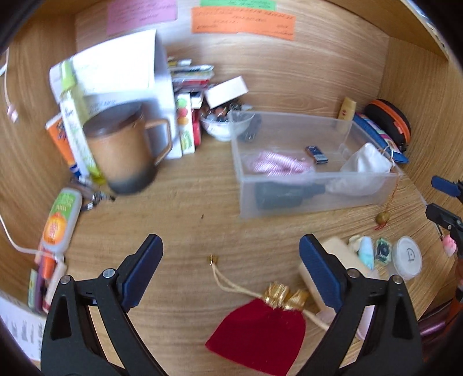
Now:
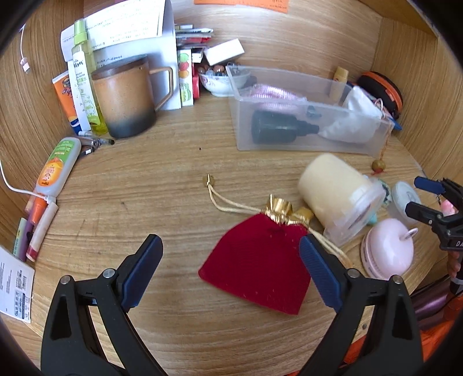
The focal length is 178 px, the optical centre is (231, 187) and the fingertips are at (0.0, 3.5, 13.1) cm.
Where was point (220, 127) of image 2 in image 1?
[222, 186]
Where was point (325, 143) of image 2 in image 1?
[331, 199]
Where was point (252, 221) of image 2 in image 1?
[252, 306]
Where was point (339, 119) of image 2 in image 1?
[347, 177]
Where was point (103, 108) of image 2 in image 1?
[100, 166]
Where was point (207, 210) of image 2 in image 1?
[212, 288]
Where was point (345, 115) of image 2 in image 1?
[353, 176]
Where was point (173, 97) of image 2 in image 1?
[173, 148]
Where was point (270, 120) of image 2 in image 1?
[275, 189]
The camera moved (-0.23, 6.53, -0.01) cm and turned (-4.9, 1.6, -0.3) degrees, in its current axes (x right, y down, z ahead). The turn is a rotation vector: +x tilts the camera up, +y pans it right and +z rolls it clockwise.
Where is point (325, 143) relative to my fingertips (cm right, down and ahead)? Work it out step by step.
Same point in image 1: (331, 199)
Lens distortion: too large to triangulate
Depth ≈ 21.7 cm
Right of the camera ≈ 13.0 cm
Down from the camera ≈ -6.1 cm
From the fingertips = (right, down, depth) - fingertips = (13.0, -6.1, 21.7) - (0.0, 3.5, 13.1) = (13.0, -9.6, 8.6) cm
Would the fingertips close on that exact spot? no
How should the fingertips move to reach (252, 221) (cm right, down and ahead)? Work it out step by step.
Same point in image 1: (252, 306)
Lens distortion: too large to triangulate
Depth ≈ 13.9 cm
Right of the camera = (x - centre x) · depth / focal length = (252 - 231) · 13.9 / 178 = 1.6 cm
Down from the camera = (y - centre y) · depth / focal length = (221 - 187) · 13.9 / 178 = 2.7 cm
From the fingertips = (right, down, depth) - fingertips = (1.6, 2.7, 13.9) - (0.0, 3.5, 13.1) = (1.6, -0.8, 0.8) cm
Would the fingertips close on that exact spot? maybe
